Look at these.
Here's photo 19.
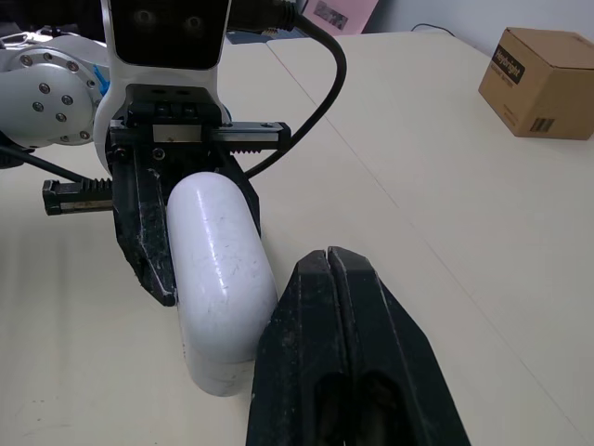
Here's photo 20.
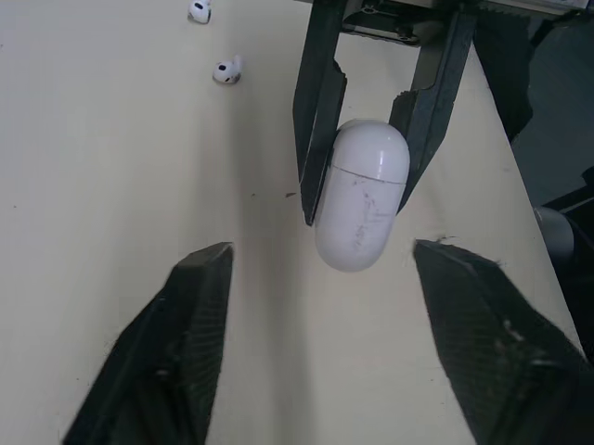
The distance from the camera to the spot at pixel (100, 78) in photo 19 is 18.8 cm.
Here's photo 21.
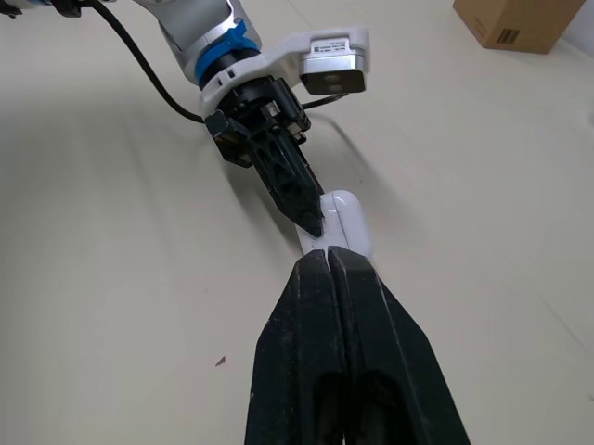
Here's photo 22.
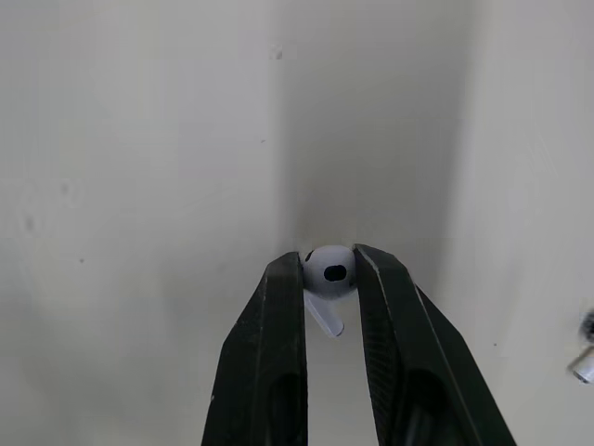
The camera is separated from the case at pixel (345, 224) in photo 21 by 22.8 cm.
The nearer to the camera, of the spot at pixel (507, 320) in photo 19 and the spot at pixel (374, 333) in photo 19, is the spot at pixel (374, 333) in photo 19.
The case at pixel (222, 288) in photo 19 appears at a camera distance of 7.5 cm.
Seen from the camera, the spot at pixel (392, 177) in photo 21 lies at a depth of 31.6 cm.
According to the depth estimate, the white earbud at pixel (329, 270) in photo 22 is 9.4 cm from the camera.
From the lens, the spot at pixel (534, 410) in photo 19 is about 22.7 cm away.
